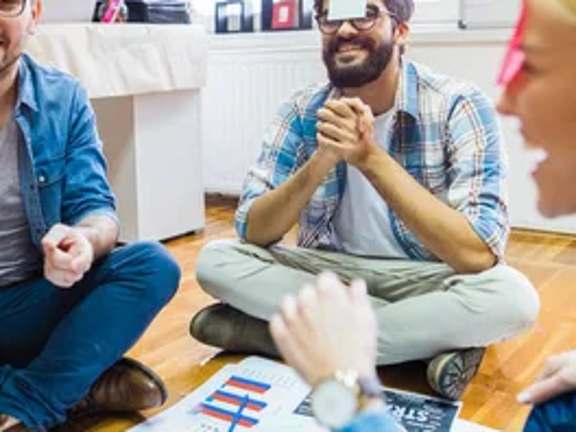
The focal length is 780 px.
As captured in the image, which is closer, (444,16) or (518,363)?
(518,363)

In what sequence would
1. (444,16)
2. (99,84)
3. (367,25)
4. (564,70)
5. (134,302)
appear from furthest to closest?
(444,16), (99,84), (367,25), (134,302), (564,70)

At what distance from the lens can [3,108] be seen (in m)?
1.50

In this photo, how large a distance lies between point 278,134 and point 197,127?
1155mm

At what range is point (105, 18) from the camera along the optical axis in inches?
97.7

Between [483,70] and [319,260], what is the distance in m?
1.49

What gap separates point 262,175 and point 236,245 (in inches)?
6.7

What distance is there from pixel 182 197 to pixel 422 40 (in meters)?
1.08

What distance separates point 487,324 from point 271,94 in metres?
1.92

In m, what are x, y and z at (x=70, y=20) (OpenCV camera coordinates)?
(-0.67, -0.61, 2.34)

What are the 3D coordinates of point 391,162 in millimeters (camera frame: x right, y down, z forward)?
(193, -103, 1545)

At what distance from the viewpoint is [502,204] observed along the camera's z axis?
1656 mm

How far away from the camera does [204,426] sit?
1.39 m

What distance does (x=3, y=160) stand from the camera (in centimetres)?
147

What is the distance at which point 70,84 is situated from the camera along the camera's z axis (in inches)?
61.9

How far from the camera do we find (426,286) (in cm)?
170

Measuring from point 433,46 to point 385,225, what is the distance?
1436mm

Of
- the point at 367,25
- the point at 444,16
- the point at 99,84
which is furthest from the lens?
the point at 444,16

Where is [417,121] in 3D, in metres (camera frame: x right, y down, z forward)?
(0.27, -0.20, 1.73)

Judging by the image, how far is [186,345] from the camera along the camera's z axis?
1832 millimetres

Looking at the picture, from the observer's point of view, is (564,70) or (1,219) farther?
(1,219)

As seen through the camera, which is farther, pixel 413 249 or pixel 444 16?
pixel 444 16

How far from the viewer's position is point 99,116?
2.73 metres
